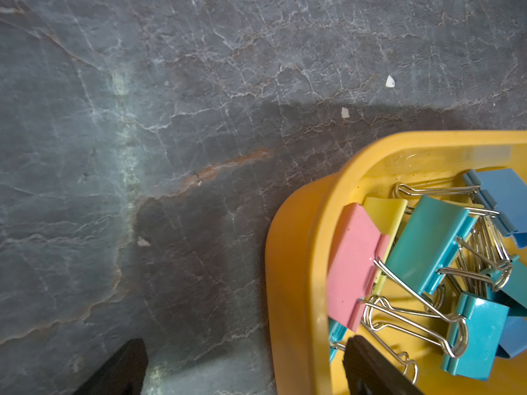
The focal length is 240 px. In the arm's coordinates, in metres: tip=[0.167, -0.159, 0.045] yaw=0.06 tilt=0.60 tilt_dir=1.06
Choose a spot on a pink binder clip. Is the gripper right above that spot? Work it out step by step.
Pink binder clip: pixel (359, 243)
Going straight down, the gripper lands at: (221, 311)
Error right in the image ≈ 0.061 m
Error up in the image ≈ 0.036 m
Image right, in the arm's axes = (cos(yaw), sin(yaw)) = (cos(0.06), sin(0.06)) = (0.998, 0.060)
Image up, in the arm's axes = (-sin(yaw), cos(yaw)) = (-0.060, 0.998)
Move = error right × image right + error up × image up = 0.061 × (0.998, 0.060) + 0.036 × (-0.060, 0.998) = (0.059, 0.040) m
New position = tip + move = (0.167, -0.159) + (0.059, 0.040) = (0.226, -0.119) m
Length of the move = √(0.059² + 0.040²) = 0.071 m
Lined up (within 0.02 m)? 0.071 ≥ 0.02, so no
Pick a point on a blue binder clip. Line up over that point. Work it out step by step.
Blue binder clip: pixel (525, 220)
Going straight down, the gripper lands at: (221, 311)
Error right in the image ≈ 0.190 m
Error up in the image ≈ 0.046 m
Image right, in the arm's axes = (cos(yaw), sin(yaw)) = (cos(0.06), sin(0.06)) = (0.998, 0.060)
Image up, in the arm's axes = (-sin(yaw), cos(yaw)) = (-0.060, 0.998)
Move = error right × image right + error up × image up = 0.190 × (0.998, 0.060) + 0.046 × (-0.060, 0.998) = (0.187, 0.057) m
New position = tip + move = (0.167, -0.159) + (0.187, 0.057) = (0.354, -0.102) m
Length of the move = √(0.187² + 0.057²) = 0.195 m
Lined up before moving (within 0.02 m)? 0.195 ≥ 0.02, so no
